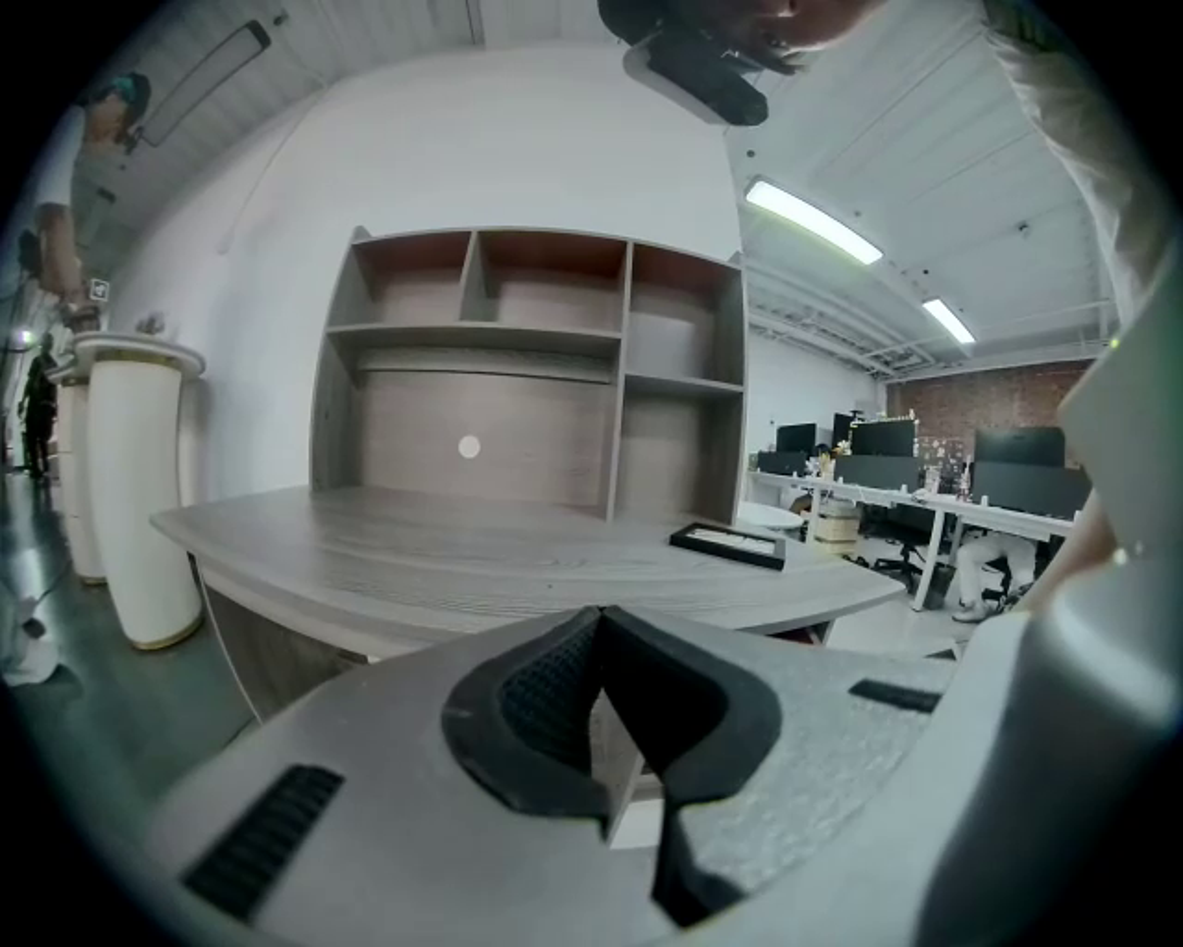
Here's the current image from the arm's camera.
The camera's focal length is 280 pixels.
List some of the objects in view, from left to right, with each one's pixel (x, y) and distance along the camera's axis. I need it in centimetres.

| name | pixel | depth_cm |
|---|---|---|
| black picture frame | [681, 539] | 37.9 |
| black computer monitor | [797, 437] | 271.9 |
| black computer monitor | [841, 422] | 313.5 |

